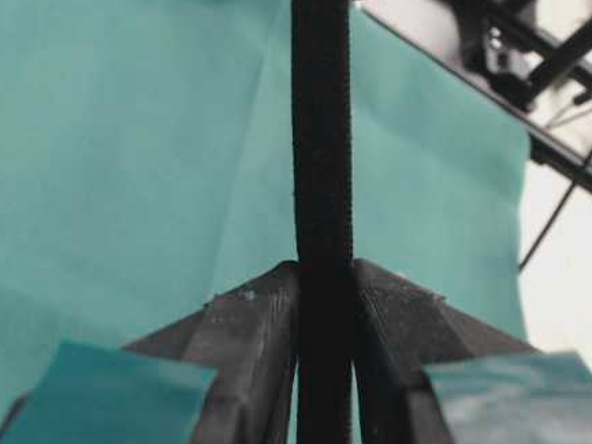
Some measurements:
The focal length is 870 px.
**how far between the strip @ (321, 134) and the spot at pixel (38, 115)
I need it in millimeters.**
About 308 millimeters apart.

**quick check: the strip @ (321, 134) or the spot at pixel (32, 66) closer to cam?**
The strip @ (321, 134) is nearer the lens.

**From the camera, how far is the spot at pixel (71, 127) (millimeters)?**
That's 430 millimeters.

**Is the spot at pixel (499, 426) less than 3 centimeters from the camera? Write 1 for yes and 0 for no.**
0

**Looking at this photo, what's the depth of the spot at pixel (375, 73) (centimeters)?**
Roughly 62.0 centimeters.

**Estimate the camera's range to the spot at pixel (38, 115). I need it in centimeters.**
I'd say 42.2 centimeters.

